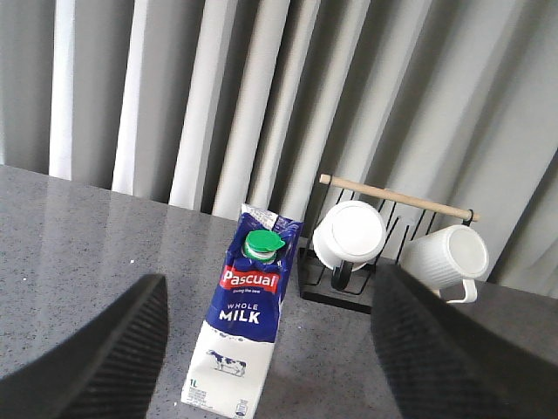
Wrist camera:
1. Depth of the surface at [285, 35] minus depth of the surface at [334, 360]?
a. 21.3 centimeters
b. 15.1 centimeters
b. 15.1 centimeters
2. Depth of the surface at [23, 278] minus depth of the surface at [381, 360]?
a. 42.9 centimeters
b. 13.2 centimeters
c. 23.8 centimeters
a. 42.9 centimeters
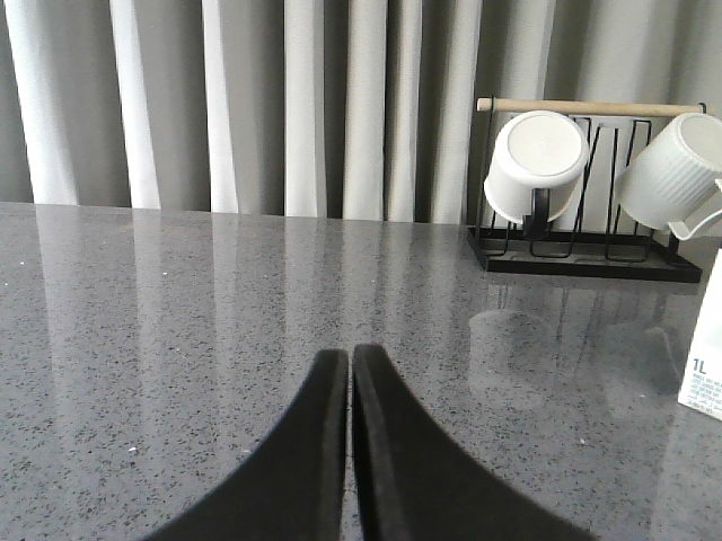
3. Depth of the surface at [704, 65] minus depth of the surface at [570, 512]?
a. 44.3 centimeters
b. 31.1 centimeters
a. 44.3 centimeters
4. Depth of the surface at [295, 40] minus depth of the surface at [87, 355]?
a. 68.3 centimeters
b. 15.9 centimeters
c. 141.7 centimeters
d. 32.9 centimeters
d. 32.9 centimeters
